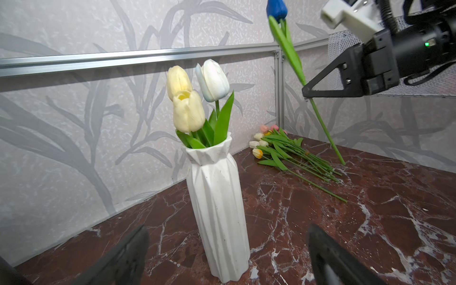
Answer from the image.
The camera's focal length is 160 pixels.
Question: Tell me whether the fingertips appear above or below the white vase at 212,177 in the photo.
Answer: The fingertips appear below the white vase at 212,177 in the photo.

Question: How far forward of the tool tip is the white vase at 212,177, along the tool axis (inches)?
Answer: About 4.2 in, forward only.

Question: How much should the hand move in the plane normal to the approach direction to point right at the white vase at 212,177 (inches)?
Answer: Move 0.7 in left and 1.7 in down.

